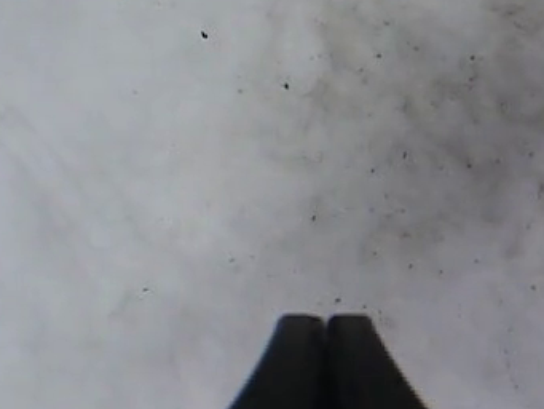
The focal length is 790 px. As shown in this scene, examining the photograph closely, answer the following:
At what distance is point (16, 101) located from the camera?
276 mm

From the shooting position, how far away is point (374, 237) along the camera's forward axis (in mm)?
250

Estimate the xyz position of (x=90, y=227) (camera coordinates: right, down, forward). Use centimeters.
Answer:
(-6.1, 0.7, 26.8)

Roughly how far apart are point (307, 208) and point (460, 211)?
0.159 ft

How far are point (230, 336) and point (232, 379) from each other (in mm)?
13

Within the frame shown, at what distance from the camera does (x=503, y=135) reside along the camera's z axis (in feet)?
0.80

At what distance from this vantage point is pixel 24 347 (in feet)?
0.89

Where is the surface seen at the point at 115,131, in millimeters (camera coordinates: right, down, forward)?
(-53, -25, 269)

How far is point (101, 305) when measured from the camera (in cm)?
26.6

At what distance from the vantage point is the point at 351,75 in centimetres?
25.5

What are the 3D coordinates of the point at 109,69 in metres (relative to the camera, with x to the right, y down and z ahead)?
(-0.056, -0.046, 0.271)

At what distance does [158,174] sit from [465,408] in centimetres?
12.2

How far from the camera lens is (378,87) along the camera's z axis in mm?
253

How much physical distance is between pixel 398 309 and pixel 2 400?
13.3 cm

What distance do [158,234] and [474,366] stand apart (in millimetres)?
109

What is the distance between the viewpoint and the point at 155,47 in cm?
26.8

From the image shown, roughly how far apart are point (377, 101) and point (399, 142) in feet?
0.05

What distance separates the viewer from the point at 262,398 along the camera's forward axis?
91mm
